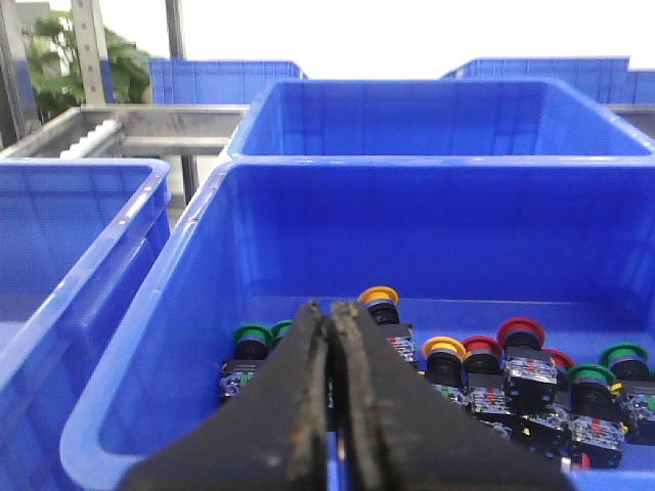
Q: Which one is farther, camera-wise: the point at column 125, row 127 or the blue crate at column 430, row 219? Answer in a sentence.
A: Of the two, the point at column 125, row 127 and the blue crate at column 430, row 219, the farther is the point at column 125, row 127.
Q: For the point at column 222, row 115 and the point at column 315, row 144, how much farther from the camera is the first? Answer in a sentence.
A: The depth of the point at column 222, row 115 minus the depth of the point at column 315, row 144 comes out to 32.6 cm.
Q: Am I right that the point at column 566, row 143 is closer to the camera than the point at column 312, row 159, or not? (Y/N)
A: N
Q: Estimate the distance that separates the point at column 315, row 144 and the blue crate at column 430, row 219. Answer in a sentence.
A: Taking depth into account, the point at column 315, row 144 and the blue crate at column 430, row 219 are 34.1 cm apart.
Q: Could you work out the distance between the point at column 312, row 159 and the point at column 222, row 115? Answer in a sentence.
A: In the real scene, the point at column 312, row 159 and the point at column 222, row 115 are separated by 69.8 cm, point to point.
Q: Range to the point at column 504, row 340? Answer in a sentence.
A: The range from the camera to the point at column 504, row 340 is 44.0 cm.
